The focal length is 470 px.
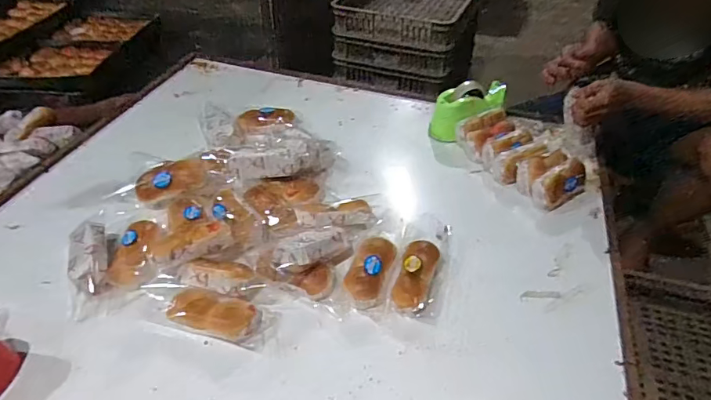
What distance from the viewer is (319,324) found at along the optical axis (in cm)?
73.5

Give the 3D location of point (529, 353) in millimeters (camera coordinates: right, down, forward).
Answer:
(263, 231, 702)

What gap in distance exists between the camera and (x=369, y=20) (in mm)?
1489

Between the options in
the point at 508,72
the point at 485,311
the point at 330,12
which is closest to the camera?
the point at 485,311

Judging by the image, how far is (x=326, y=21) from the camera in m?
1.515

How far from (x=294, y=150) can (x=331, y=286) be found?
0.299m

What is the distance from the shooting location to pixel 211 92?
1246 mm

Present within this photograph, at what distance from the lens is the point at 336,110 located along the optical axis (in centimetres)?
122.2

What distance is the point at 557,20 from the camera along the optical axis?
6.278 ft

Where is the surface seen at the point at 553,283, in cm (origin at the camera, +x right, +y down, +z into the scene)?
(33.8, 14.3, 79.6)

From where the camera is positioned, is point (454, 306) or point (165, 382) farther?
point (454, 306)

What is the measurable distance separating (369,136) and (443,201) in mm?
286

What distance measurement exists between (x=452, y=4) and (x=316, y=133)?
2.138 ft

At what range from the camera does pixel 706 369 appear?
973 mm

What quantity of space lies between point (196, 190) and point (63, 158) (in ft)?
1.239

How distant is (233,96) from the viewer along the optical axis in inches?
49.16

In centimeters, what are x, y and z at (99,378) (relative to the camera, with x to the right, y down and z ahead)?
(-37.7, 26.3, 68.6)

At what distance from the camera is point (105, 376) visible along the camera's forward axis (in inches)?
27.10

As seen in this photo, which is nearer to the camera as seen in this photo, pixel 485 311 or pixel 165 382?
pixel 165 382

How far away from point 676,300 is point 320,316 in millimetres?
859

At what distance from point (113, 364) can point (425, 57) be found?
1.203 m

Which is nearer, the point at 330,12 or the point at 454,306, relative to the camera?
the point at 454,306

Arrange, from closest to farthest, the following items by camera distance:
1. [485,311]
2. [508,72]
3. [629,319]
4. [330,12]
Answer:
[485,311] < [629,319] < [330,12] < [508,72]
